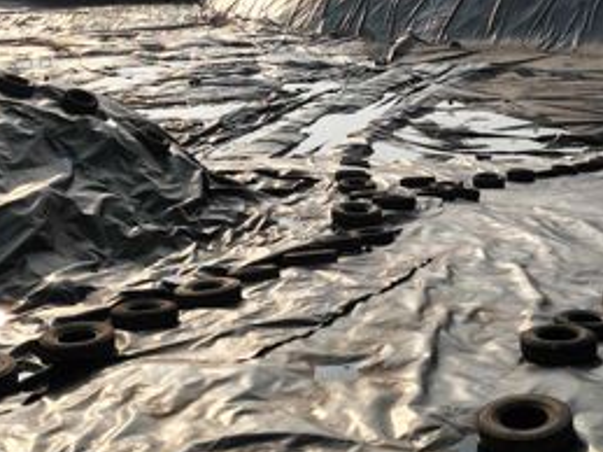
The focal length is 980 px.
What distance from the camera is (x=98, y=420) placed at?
4.99 m

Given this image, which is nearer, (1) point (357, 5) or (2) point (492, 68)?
(2) point (492, 68)

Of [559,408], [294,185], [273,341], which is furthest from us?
[294,185]

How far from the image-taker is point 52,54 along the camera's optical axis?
2289 centimetres

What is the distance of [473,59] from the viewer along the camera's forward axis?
2036 cm

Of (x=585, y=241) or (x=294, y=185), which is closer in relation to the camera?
(x=585, y=241)

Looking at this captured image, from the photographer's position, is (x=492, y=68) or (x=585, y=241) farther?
(x=492, y=68)

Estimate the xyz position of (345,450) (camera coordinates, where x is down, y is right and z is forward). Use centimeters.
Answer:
(97, 19, 443)

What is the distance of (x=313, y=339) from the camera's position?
19.4 ft

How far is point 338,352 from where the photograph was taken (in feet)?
18.7

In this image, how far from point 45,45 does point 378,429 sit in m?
21.9

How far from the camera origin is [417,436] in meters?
4.60

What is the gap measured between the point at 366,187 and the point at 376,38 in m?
15.3

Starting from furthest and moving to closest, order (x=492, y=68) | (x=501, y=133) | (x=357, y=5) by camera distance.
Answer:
(x=357, y=5) > (x=492, y=68) > (x=501, y=133)

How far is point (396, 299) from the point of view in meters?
6.47

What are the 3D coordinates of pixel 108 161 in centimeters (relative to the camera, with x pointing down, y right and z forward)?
(-58, -174, 887)

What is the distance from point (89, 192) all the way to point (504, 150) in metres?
6.28

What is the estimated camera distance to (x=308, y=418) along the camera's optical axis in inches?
189

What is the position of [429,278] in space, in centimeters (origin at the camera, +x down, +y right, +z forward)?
(35, 88, 687)

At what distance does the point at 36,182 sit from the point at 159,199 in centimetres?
117

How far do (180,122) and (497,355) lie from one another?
33.1 feet

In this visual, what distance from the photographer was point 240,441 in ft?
15.0

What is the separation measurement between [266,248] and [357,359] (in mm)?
2676
